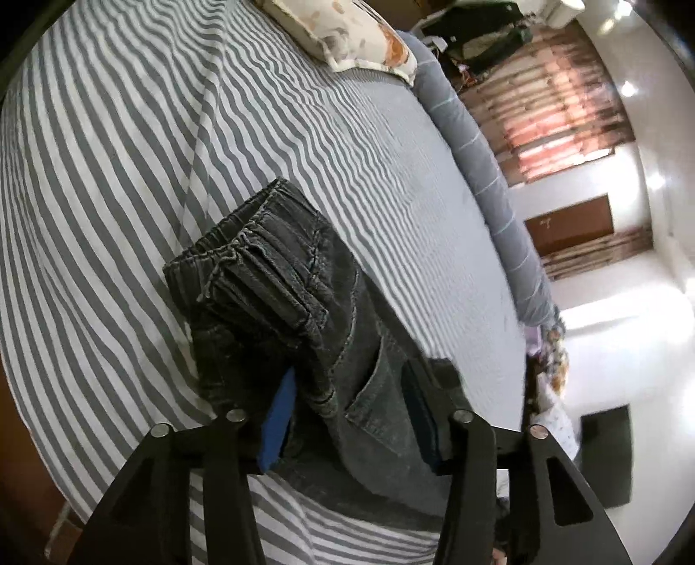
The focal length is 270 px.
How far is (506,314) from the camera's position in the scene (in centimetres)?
89.5

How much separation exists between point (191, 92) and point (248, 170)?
0.102 meters

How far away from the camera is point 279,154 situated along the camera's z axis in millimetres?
227

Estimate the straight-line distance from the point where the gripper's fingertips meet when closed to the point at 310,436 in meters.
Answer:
0.092

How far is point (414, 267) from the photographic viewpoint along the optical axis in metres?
0.372

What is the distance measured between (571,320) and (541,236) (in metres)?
1.255

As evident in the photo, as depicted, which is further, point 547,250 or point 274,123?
point 547,250

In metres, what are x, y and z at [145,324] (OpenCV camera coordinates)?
(-0.125, 0.019, 0.128)

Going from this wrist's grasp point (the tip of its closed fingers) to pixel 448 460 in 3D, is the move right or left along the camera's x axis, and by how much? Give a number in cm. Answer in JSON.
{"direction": "right", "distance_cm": 2.8}

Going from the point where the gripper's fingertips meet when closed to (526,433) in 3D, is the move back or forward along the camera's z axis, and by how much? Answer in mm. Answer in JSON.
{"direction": "back", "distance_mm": 70}

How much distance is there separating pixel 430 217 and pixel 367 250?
0.236 metres

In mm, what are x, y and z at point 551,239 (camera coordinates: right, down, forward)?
(2833, -759, 2917)

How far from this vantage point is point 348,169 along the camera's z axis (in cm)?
30.7

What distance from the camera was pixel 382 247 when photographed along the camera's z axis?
0.320 meters

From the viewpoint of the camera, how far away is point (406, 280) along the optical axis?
348 millimetres

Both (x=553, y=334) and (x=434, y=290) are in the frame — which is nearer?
(x=434, y=290)

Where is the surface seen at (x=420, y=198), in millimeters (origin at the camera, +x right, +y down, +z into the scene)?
(131, -173, 456)

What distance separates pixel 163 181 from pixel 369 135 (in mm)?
323

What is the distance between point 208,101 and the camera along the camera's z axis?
0.510 feet

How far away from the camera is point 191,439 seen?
61mm

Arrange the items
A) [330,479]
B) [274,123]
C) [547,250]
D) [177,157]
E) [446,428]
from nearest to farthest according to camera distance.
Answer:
[446,428] < [177,157] < [330,479] < [274,123] < [547,250]

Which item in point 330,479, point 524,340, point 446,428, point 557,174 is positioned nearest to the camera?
point 446,428

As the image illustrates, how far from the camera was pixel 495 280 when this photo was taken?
0.842 metres

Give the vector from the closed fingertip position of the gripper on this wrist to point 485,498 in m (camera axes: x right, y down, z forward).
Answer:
(0.031, 0.012, -0.089)

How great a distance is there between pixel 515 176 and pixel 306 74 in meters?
3.391

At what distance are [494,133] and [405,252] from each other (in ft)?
10.694
